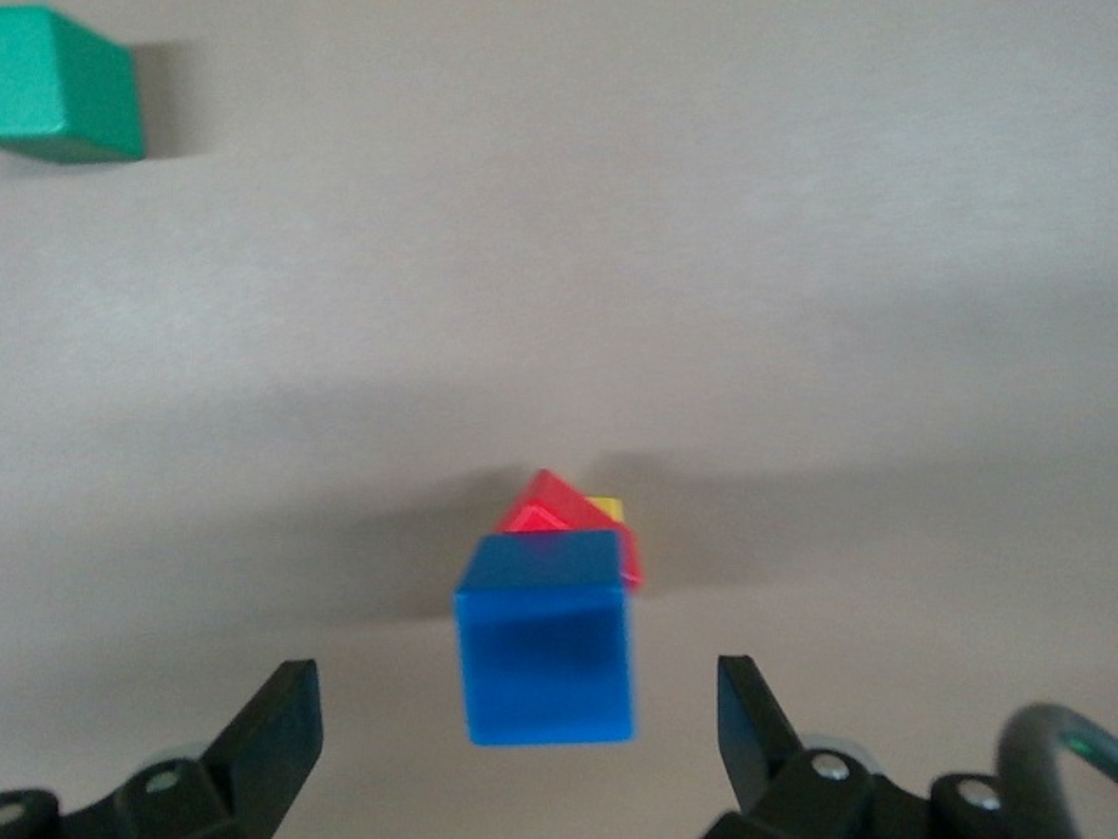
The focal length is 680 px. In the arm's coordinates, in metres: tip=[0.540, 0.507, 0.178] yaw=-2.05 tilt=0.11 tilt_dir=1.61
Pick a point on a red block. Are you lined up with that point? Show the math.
Red block: pixel (563, 514)
Spot straight below the gripper: (526, 641)
Gap right in the image ≈ 0.004 m
Gap up in the image ≈ 0.013 m
Image right, in the arm's axes = (cos(yaw), sin(yaw)) = (cos(-2.05), sin(-2.05)) = (-0.461, -0.887)
Image up, in the arm's axes = (-sin(yaw), cos(yaw)) = (0.887, -0.461)
Move = gap right · image right + gap up · image up = 0.004 · (-0.461, -0.887) + 0.013 · (0.887, -0.461) = (0.010, -0.010) m
New position = tip + move = (0.540, 0.507) + (0.010, -0.010) = (0.550, 0.497) m
Distance to move = √(0.010² + (-0.010)²) = 0.014 m
Lined up (within 0.02 m)? 0.014 < 0.02, so yes
